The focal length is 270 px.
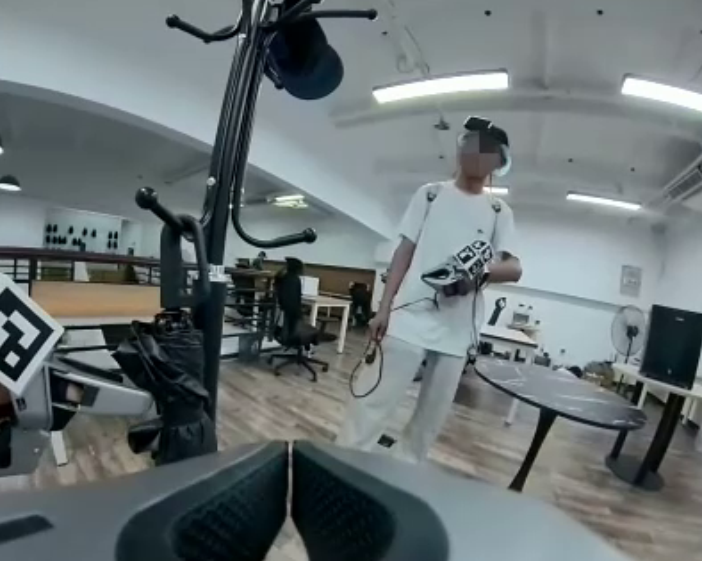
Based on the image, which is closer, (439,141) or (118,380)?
(118,380)

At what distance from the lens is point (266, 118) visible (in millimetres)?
3039

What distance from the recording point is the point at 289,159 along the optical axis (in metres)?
3.42

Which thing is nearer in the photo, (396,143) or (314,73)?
(314,73)

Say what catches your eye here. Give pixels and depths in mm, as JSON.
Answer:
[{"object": "umbrella", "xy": [170, 369], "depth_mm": 222}, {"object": "coat rack", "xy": [232, 113], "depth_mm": 331}]

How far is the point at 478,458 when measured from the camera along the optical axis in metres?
1.68

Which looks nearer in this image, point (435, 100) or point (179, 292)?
point (179, 292)

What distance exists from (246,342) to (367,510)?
3104 millimetres

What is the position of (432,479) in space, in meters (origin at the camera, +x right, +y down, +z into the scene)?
(0.027, 0.059, 0.071)

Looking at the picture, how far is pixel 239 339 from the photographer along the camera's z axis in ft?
9.35

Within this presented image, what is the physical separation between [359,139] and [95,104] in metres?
3.69

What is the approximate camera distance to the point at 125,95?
155.5 centimetres

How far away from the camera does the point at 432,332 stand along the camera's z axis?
1.08 meters

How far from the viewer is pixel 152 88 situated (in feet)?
5.78

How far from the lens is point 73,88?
1169mm

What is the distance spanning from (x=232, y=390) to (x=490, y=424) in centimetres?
236.6

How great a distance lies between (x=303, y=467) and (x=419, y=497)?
0.150 feet

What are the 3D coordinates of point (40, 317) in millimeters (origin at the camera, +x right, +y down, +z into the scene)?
(-231, 24, 118)
